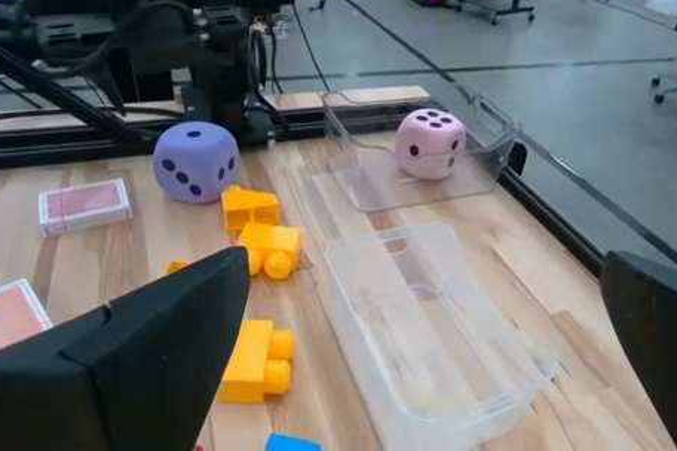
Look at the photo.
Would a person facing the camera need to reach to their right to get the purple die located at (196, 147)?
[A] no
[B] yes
B
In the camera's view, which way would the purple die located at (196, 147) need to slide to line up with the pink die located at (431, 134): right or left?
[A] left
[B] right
B
